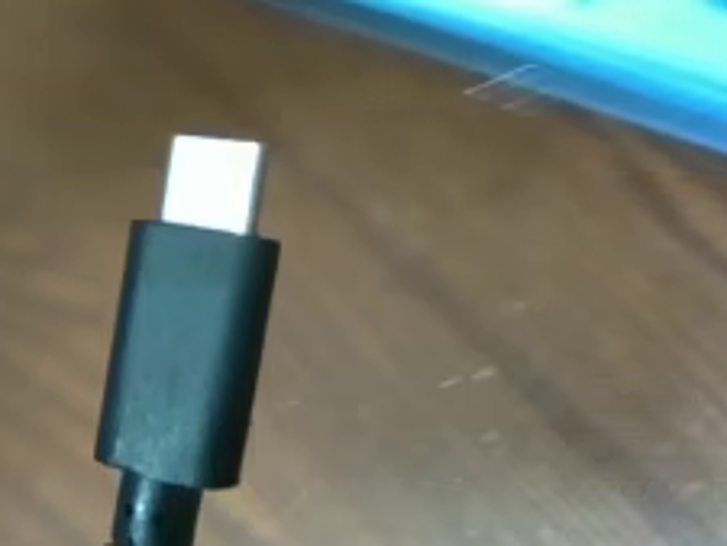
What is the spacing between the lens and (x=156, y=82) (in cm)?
39.7

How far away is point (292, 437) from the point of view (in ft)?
1.104

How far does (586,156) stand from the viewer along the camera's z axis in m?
0.352

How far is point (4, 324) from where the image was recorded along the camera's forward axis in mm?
373

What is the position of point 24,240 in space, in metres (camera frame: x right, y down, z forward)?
(-0.128, -0.013, 0.384)

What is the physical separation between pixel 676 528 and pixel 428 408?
0.075m

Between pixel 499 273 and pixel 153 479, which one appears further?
pixel 499 273

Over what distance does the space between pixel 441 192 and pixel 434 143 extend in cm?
1.8

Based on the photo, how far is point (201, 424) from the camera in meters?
0.085

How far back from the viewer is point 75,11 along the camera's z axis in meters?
0.418

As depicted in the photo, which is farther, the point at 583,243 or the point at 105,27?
the point at 105,27

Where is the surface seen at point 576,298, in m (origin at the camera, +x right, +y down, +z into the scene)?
(0.062, 0.008, 0.336)

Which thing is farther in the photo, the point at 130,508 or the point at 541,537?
the point at 541,537

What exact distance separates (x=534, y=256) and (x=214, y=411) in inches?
10.48

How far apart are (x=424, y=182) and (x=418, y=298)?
0.041m

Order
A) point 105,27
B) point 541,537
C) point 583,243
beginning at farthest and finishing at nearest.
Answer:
point 105,27 > point 583,243 > point 541,537

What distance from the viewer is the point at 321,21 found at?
0.391 m

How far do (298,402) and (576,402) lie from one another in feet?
0.274

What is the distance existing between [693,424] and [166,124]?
205 millimetres

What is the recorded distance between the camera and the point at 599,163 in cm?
35.0

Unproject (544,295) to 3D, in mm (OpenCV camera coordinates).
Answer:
(53, 7, 338)

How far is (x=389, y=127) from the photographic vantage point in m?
0.370

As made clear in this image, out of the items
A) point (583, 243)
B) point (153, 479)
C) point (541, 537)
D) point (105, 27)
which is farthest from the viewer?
point (105, 27)
